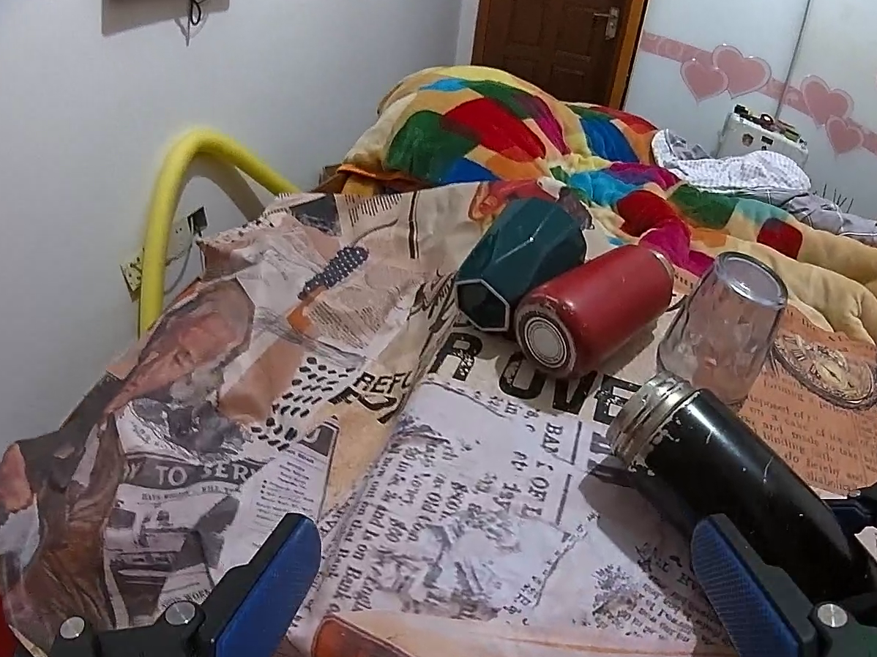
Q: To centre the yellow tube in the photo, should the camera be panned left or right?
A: left
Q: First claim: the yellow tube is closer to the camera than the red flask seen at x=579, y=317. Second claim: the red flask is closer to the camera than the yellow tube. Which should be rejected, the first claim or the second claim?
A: the first claim
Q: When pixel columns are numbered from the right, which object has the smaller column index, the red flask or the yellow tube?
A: the red flask
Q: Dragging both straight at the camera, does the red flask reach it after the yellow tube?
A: no
